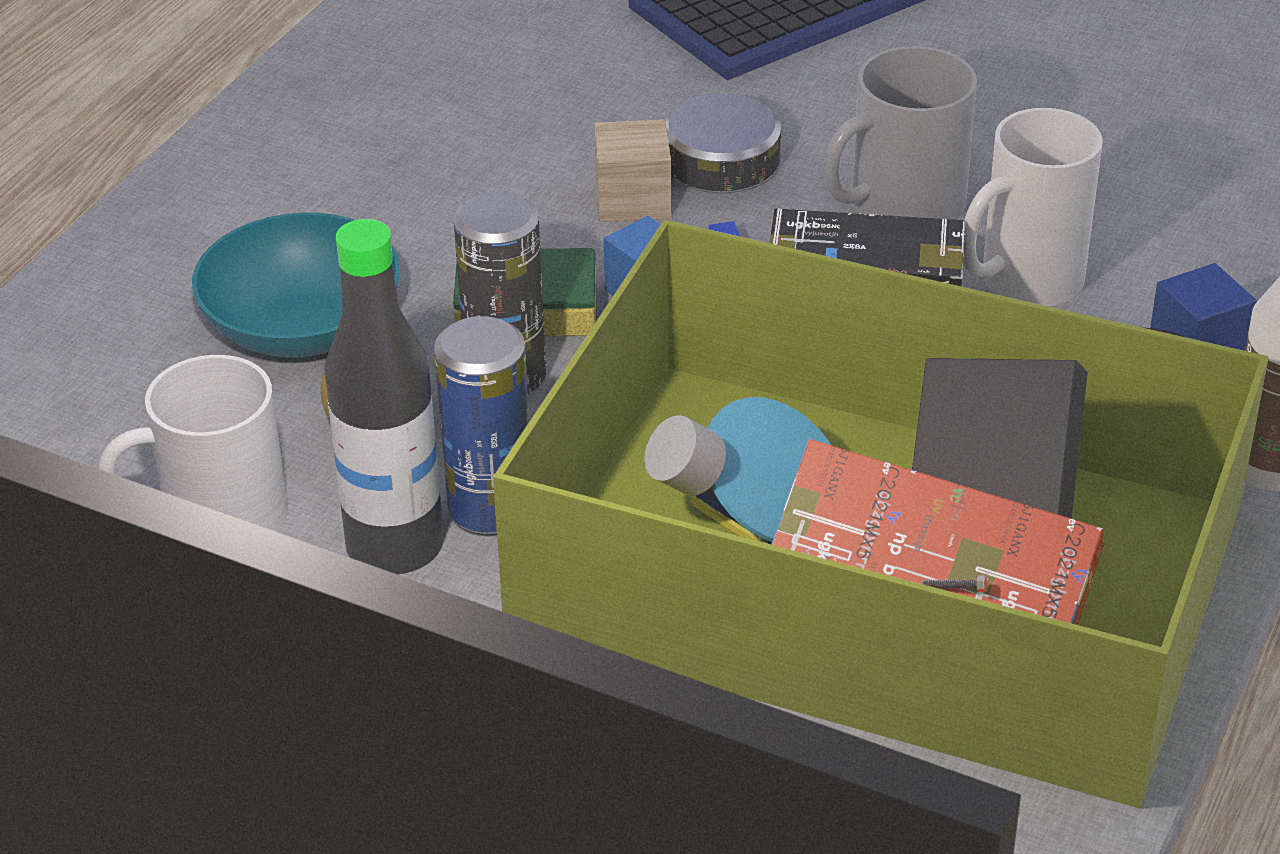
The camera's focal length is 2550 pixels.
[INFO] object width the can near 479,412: 5 centimetres
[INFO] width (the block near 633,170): 5 centimetres
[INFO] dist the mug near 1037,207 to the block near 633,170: 29 centimetres
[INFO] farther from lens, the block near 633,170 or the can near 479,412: the block
